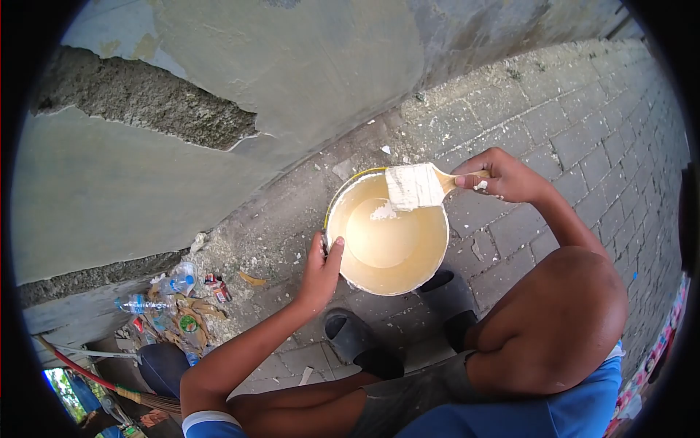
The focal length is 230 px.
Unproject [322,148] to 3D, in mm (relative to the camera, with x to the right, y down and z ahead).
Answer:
(-79, -175, 532)

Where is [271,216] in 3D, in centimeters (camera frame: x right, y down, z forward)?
(-22.7, -0.9, 58.7)

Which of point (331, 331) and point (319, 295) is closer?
point (319, 295)

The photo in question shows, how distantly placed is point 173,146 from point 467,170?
420 millimetres

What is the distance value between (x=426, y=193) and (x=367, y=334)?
0.404 m

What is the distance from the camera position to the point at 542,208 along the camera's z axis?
0.236 metres

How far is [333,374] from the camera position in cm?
57.8

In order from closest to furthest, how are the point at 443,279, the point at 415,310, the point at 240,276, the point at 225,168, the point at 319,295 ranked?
the point at 319,295
the point at 225,168
the point at 443,279
the point at 415,310
the point at 240,276

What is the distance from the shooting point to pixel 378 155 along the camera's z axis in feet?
1.716

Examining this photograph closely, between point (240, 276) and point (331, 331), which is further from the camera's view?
point (240, 276)

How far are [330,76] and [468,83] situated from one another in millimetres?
394

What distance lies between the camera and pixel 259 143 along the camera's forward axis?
0.356 meters

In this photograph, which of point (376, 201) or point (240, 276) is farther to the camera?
point (240, 276)

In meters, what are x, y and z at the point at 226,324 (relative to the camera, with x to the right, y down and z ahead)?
(-0.458, 0.377, 0.647)

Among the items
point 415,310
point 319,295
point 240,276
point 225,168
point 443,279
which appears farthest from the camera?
point 240,276

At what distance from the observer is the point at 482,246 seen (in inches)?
19.29

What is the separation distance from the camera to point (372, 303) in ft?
1.818

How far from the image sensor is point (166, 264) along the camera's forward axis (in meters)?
0.555

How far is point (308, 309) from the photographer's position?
1.050 ft

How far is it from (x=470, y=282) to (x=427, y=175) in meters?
0.340

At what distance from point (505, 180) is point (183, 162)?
0.463m

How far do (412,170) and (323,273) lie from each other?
0.680ft

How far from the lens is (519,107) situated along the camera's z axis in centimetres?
43.0
